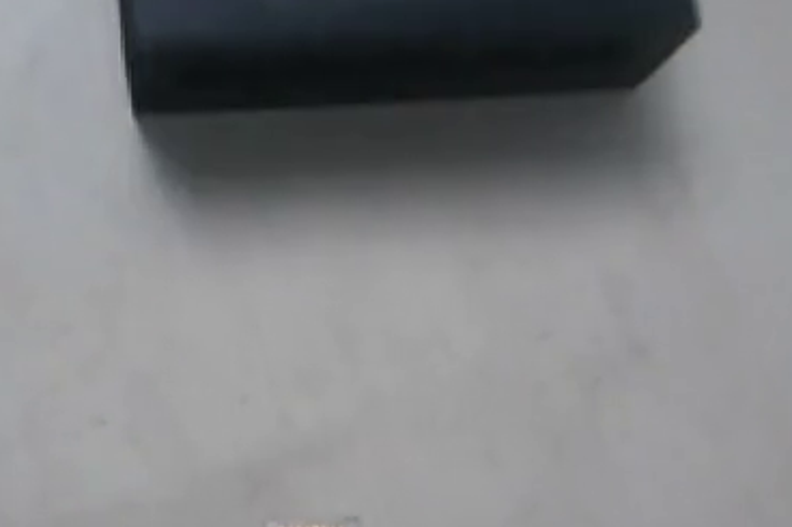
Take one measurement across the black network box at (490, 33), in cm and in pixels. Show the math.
Real size ≈ 7.9 cm
Endpoints: (121, 33), (694, 33)
Size in pixels = 694 − 121 = 573 px
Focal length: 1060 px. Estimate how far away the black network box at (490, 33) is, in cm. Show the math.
Distance from the camera = focal length × real size / size in pixels = 1060 × 7.9 / 573 = 14.6 cm
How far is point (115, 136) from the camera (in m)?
0.17
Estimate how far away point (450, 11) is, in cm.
14.4
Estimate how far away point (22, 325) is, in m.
0.16
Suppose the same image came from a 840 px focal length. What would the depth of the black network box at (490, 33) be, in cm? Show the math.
Distance from the camera = focal length × real size / size in pixels = 840 × 7.9 / 573 = 11.6 cm
